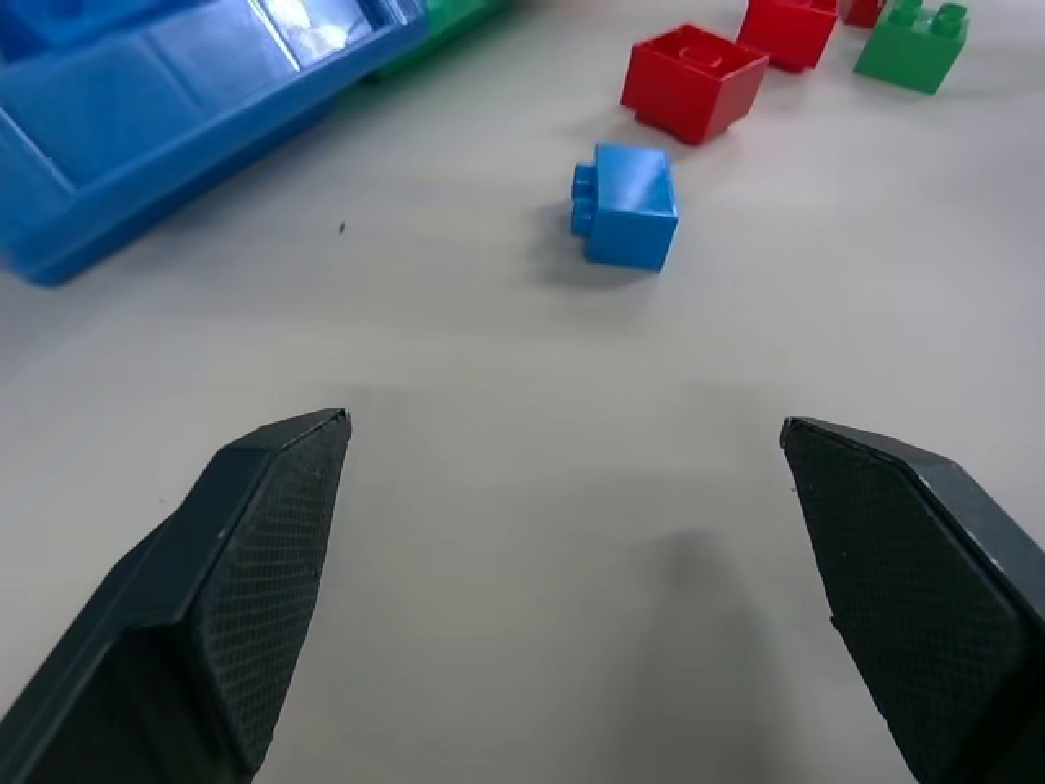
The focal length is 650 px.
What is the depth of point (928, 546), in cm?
6.6
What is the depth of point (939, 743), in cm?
6.5
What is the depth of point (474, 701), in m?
0.09
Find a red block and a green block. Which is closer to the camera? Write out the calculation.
Red block: pixel (691, 85), depth ≈ 19.3 cm
Green block: pixel (911, 49), depth ≈ 24.2 cm
Compare the depths: 19.3 < 24.2
Answer: red block
